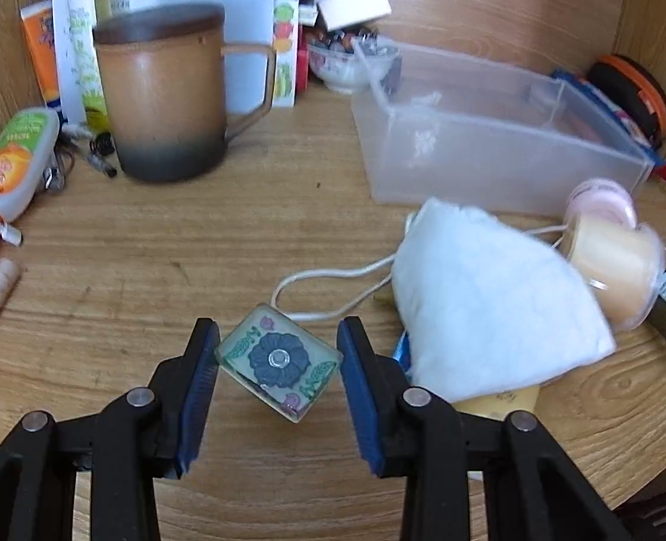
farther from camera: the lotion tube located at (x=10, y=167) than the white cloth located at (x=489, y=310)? Yes
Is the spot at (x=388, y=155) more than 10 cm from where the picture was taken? Yes
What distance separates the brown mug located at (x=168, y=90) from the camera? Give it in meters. 0.181 m
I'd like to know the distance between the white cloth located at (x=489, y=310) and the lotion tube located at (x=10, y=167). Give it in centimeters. 30.0 cm
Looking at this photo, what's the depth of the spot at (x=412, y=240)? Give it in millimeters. 167 mm
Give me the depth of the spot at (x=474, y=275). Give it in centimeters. 14.3 cm
